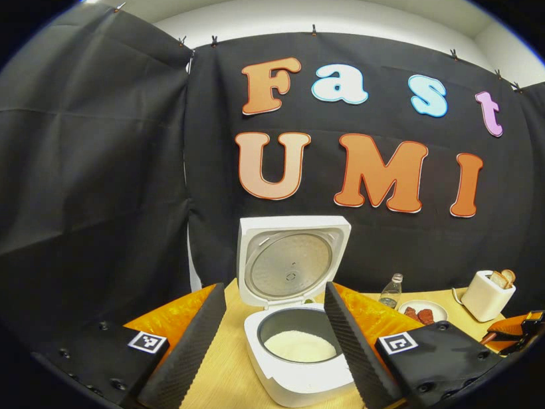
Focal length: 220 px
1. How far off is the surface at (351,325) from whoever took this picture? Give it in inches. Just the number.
3.4
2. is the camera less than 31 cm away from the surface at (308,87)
No
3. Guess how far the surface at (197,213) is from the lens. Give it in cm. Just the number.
95.2
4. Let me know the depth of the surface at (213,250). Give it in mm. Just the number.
981
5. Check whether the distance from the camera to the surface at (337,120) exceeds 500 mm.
Yes
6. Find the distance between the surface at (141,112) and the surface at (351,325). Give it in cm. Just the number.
91.5
